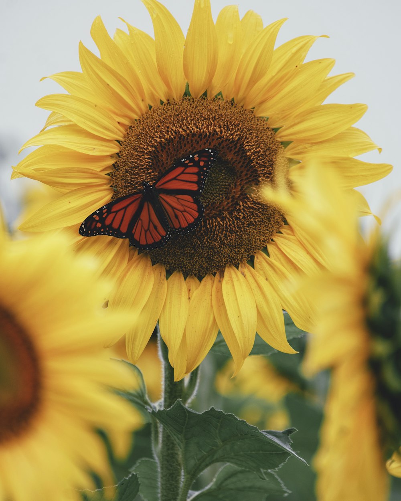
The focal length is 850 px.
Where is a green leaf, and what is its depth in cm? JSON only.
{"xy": [223, 441], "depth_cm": 52.0}
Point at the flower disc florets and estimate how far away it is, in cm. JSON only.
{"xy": [224, 180], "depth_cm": 60.2}
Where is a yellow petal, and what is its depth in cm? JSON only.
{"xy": [225, 322], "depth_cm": 55.2}
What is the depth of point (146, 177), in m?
0.58
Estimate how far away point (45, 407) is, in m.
0.42
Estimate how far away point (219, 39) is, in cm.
56.2
